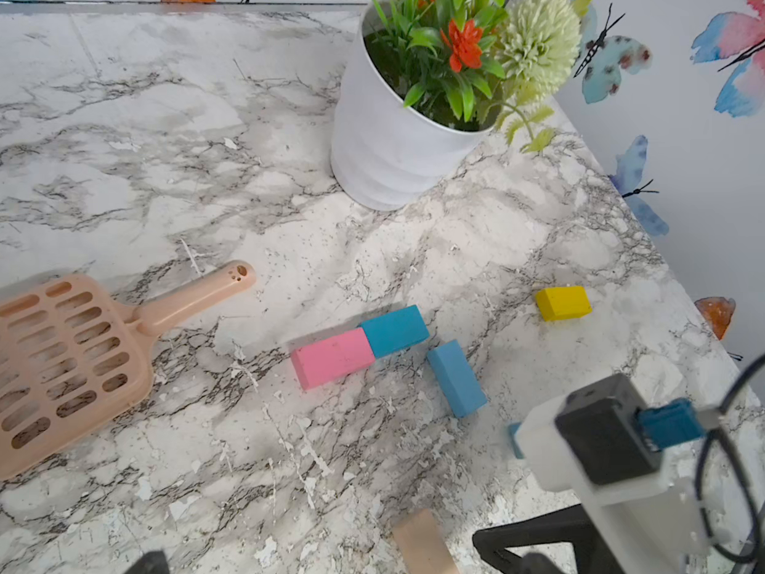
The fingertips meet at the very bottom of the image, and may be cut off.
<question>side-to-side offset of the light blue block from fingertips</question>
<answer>Close to 98 mm to the right.</answer>
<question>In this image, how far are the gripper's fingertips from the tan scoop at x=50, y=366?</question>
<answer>Looks like 221 mm.</answer>
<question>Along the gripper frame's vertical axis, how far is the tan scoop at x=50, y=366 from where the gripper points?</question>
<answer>You'd move 35 mm down.</answer>
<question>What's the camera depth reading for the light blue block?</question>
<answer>It's roughly 350 mm from the lens.</answer>
